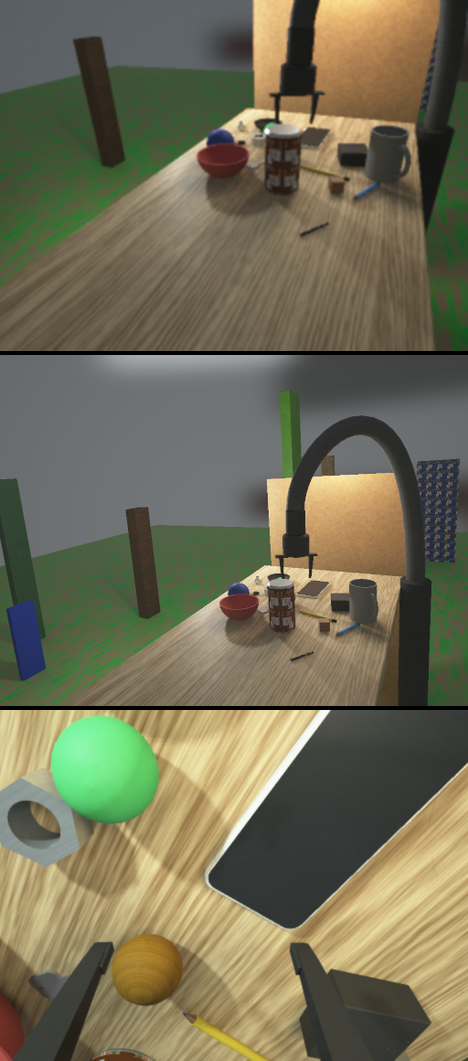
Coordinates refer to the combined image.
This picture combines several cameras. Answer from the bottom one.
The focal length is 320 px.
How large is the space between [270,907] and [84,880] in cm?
11.1

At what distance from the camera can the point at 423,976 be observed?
0.234m

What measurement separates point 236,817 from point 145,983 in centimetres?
10.3

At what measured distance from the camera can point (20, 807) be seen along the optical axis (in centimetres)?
15.2

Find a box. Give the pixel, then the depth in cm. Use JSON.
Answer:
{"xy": [374, 1014], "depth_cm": 20.5}

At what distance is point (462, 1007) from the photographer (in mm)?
252

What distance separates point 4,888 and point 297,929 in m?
0.183

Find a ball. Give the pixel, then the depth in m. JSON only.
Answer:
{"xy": [146, 969], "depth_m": 0.175}

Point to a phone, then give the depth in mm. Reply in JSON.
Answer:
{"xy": [341, 803], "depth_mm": 158}

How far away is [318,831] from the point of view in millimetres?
165

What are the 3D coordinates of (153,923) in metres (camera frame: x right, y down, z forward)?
(-0.052, 0.025, 0.204)

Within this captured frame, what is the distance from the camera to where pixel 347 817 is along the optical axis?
0.528 feet

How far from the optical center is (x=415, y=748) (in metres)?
0.145

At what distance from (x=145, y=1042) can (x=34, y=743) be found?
9.35 inches

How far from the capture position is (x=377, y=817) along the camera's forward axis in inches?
6.37

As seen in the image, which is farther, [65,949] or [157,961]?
[65,949]

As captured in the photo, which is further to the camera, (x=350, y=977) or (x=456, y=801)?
(x=350, y=977)

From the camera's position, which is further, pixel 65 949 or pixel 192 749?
pixel 65 949

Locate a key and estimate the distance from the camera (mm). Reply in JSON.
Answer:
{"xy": [48, 983], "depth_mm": 228}

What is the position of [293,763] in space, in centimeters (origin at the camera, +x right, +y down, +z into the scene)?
(2.7, -5.5, 14.7)

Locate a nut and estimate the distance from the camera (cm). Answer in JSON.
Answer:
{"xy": [24, 825], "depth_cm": 15.7}

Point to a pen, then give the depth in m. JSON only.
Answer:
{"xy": [223, 1038], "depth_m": 0.258}

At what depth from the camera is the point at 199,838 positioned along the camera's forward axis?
174 millimetres
